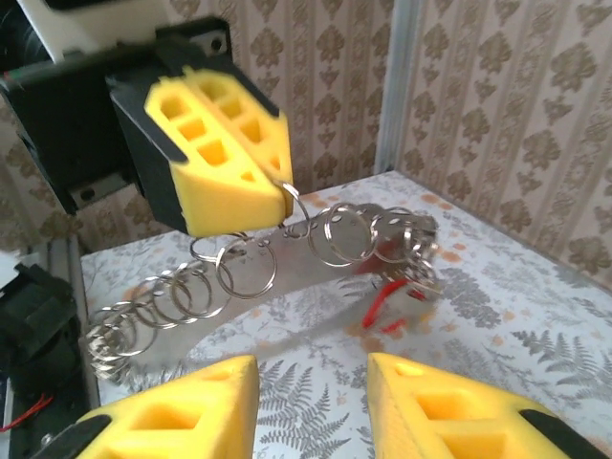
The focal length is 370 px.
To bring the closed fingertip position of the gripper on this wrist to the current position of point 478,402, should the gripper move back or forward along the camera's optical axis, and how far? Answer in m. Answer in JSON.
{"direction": "back", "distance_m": 0.026}

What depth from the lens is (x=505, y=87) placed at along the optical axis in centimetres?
67.7

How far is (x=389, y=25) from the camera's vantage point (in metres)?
0.810

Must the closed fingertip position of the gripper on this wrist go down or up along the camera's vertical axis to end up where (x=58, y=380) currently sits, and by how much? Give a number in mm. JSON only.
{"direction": "down", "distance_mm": 133}

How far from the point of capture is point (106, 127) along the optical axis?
0.150 meters

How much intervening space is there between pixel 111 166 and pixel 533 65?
0.704 m

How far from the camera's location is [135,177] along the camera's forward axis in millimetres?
171

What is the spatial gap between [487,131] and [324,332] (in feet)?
1.706

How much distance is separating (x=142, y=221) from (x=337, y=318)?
0.452 meters

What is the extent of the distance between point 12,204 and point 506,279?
82.0 centimetres

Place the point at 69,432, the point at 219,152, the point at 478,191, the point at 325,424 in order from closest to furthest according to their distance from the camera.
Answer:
the point at 69,432, the point at 219,152, the point at 325,424, the point at 478,191

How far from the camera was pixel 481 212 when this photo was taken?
799 mm

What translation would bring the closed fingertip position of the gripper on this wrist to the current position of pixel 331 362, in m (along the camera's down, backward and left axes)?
(0.133, -0.377, -0.027)

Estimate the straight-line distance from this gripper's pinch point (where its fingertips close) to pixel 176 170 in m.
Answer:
0.076

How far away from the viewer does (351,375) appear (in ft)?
1.496

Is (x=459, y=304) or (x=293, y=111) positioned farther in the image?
(x=293, y=111)

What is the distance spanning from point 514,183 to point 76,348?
30.04 inches

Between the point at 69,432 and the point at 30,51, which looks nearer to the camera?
the point at 69,432

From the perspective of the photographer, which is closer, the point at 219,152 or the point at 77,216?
the point at 219,152

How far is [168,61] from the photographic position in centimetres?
14.2

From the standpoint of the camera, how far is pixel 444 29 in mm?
752

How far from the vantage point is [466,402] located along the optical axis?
70mm

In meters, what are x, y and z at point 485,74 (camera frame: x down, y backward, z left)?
(-0.295, -0.704, -0.336)

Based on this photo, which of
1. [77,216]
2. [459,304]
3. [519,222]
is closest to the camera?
[459,304]

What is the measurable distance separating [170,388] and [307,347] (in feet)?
1.427

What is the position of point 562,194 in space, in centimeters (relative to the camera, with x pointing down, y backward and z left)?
(-6.0, -64.0, -44.0)

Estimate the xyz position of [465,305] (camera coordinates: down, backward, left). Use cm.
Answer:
(11.4, -55.6, -23.4)
